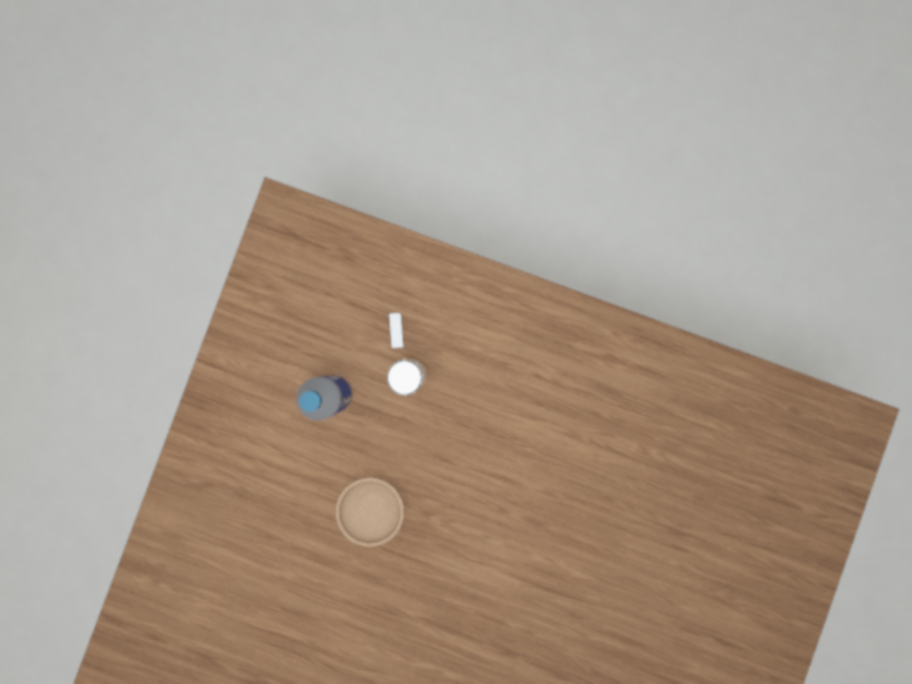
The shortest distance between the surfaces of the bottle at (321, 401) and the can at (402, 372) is 7.9 cm.
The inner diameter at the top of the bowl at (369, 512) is 10.4 cm.
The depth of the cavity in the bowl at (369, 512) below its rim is 3.0 cm.
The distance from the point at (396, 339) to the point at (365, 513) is 30.5 cm.
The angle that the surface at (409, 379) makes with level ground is 1 degree.
